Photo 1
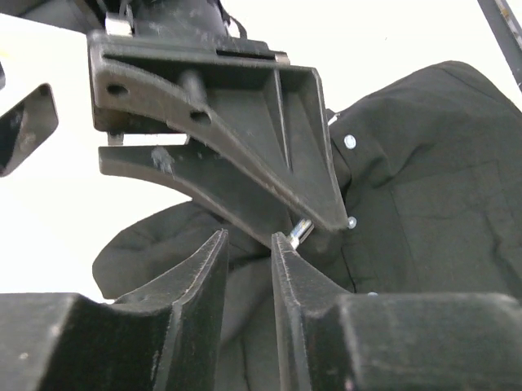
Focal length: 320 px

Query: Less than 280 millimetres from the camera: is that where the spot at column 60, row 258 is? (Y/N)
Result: N.
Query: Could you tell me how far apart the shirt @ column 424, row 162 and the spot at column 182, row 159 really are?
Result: Approximately 251 millimetres.
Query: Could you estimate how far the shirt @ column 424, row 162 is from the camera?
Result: Approximately 322 millimetres.
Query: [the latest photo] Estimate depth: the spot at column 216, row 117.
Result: Approximately 135 millimetres.
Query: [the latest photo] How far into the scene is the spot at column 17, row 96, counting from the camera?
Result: Approximately 139 millimetres.
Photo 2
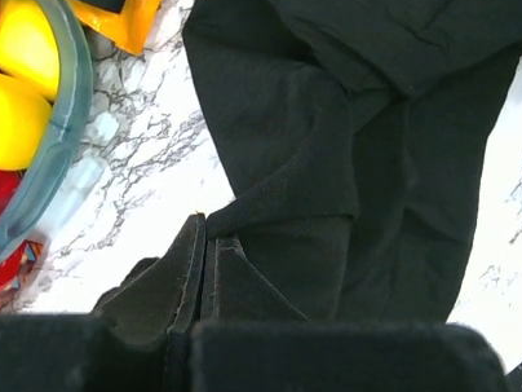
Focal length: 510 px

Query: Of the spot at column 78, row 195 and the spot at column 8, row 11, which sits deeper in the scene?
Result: The spot at column 78, row 195.
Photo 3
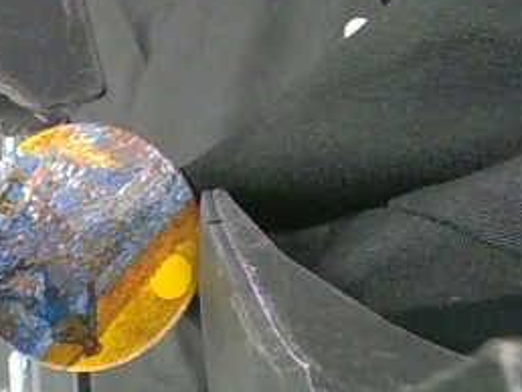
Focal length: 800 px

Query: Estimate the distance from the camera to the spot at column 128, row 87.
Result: Approximately 428 millimetres.
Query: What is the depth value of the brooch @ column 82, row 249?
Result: Approximately 135 millimetres.
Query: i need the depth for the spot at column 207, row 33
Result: Approximately 379 millimetres.
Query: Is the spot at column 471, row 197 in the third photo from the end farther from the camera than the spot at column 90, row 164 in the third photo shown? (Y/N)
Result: Y.
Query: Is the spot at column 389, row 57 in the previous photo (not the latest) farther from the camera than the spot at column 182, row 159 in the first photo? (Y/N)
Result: Y.
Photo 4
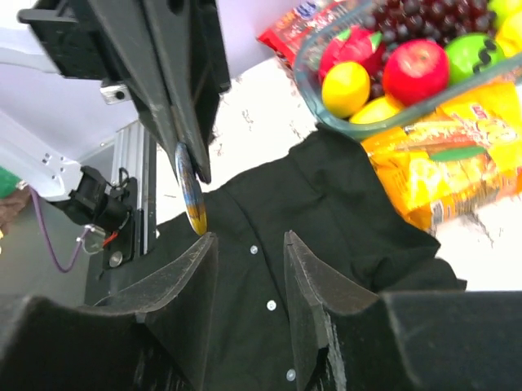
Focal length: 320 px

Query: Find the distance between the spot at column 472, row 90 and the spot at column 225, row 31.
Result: Approximately 487 millimetres.
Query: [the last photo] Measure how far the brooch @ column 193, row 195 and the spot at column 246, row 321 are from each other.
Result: Approximately 343 millimetres.
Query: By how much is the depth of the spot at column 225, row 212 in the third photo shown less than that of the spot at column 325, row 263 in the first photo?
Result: 191 millimetres.
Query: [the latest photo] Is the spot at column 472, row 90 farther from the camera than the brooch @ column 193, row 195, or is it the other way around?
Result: The spot at column 472, row 90.
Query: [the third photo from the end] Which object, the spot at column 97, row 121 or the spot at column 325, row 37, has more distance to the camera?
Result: The spot at column 97, row 121.
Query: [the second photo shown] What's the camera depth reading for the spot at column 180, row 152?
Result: Approximately 396 millimetres.
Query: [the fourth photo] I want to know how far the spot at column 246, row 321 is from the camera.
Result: Approximately 430 millimetres.
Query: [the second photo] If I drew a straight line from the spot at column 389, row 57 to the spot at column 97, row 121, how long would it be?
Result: Approximately 234 millimetres.
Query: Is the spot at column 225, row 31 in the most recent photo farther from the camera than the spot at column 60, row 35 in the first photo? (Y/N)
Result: Y.
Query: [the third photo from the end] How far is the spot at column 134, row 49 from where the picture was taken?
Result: Approximately 354 millimetres.
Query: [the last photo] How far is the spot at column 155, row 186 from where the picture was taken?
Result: Approximately 654 millimetres.
